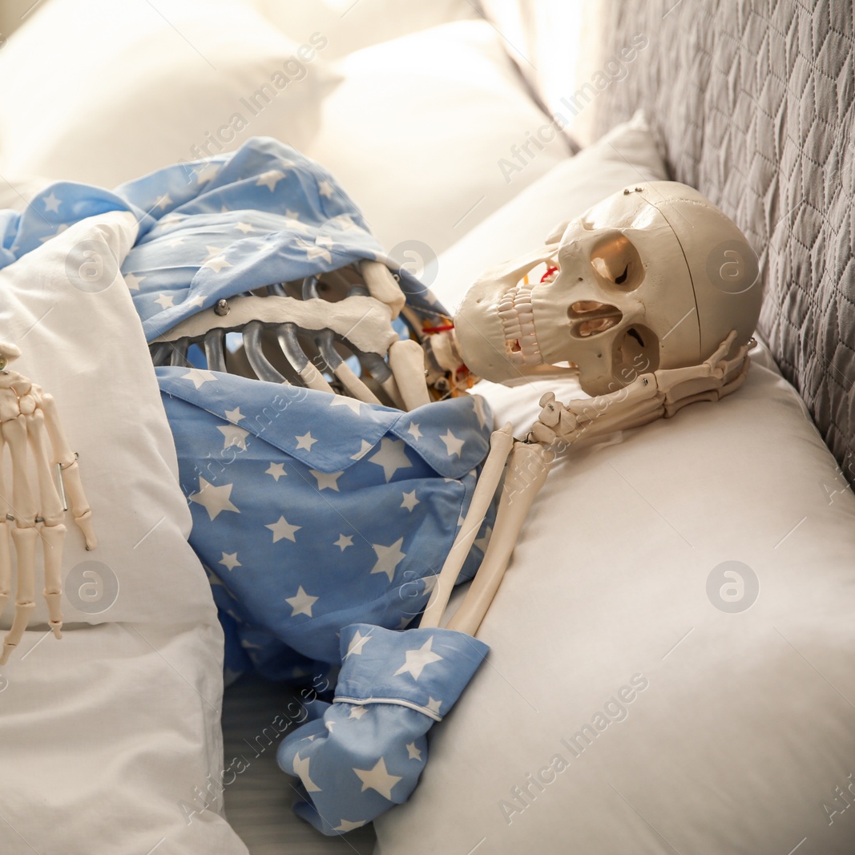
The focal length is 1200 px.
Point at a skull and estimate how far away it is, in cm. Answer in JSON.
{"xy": [615, 294], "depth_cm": 79.5}
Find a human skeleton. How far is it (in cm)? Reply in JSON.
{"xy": [515, 323], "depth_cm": 82.0}
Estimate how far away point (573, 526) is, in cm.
77.4
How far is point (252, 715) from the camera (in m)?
0.86
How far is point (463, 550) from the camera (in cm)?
79.2
